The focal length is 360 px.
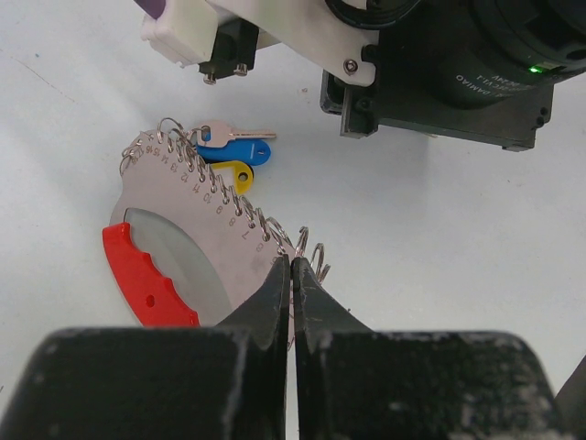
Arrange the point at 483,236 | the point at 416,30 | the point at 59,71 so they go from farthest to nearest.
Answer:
1. the point at 59,71
2. the point at 483,236
3. the point at 416,30

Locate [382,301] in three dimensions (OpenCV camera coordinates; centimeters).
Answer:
(5.2, 4.7, 21.6)

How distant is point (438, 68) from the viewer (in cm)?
12.8

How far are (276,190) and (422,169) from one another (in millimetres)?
102

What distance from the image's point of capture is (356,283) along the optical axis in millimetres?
218

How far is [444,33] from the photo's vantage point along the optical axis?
0.118 meters

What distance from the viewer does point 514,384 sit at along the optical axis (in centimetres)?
3.1

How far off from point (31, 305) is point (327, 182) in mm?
191

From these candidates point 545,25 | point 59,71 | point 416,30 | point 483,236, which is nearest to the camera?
point 545,25

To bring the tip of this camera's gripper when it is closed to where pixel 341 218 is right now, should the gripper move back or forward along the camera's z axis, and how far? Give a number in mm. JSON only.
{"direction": "forward", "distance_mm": 82}

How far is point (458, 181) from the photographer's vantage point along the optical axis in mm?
244

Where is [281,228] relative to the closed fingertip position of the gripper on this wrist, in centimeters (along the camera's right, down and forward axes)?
(-0.7, -1.4, 7.3)

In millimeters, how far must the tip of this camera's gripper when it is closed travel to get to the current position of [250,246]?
37

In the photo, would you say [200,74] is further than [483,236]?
Yes

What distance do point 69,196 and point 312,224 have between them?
0.156m

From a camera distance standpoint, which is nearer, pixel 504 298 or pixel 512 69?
pixel 512 69

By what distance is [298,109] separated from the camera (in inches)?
10.07

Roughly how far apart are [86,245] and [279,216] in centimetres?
11.9

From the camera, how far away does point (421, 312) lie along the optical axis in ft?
0.706

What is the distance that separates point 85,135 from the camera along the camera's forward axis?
0.240 meters

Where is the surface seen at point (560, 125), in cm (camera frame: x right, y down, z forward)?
(19.8, -7.3, 26.4)

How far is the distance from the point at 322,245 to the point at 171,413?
0.631 feet

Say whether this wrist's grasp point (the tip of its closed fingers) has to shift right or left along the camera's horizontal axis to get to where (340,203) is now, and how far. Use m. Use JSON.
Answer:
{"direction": "right", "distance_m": 0.031}

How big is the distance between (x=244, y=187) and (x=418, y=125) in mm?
119

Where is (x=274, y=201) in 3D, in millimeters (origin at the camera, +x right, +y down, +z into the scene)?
(-14, -14, 233)

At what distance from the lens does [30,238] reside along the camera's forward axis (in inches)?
8.47

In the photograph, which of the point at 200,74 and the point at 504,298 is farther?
the point at 200,74
